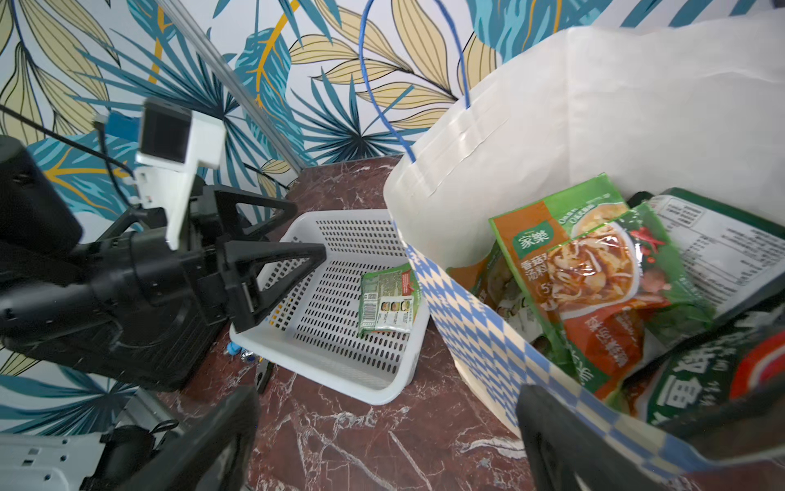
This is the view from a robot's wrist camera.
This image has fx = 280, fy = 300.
Q: If something struck the bag at <658, 108> on its left as seen in the photo, would the bag at <658, 108> move toward the edge or the middle of the frame?
A: the edge
Q: If the bag at <658, 108> is the target, which direction of camera turn would worsen the aim, left or right?
A: left
